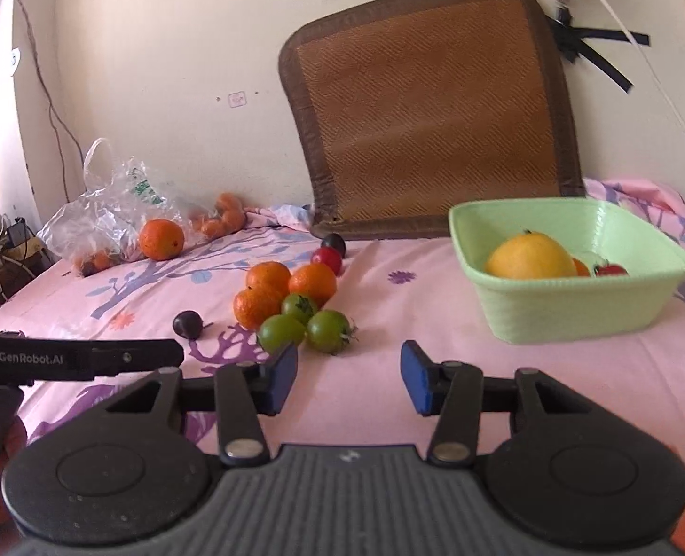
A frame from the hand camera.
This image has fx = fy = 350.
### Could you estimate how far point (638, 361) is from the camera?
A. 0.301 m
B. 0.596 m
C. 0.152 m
C.

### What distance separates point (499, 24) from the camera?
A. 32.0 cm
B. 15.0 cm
A.

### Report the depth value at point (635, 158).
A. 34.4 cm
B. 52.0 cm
A.

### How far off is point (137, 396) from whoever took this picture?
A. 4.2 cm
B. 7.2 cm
B.

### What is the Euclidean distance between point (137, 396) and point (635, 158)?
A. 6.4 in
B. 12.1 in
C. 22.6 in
C.

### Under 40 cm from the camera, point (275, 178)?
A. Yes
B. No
B.

